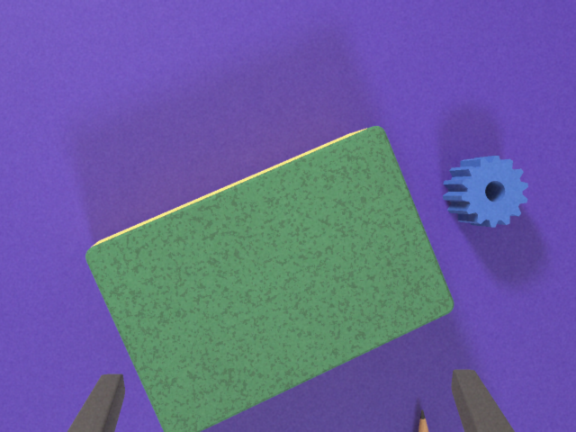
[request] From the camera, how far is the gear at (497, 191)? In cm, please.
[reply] 28.9 cm
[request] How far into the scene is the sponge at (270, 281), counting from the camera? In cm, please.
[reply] 25.0 cm
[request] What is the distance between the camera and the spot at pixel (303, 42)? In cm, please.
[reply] 28.6 cm
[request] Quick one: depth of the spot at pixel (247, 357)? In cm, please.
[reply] 25.0 cm
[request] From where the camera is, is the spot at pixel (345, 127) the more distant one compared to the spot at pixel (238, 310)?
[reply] yep
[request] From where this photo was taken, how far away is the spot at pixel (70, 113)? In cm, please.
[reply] 27.1 cm
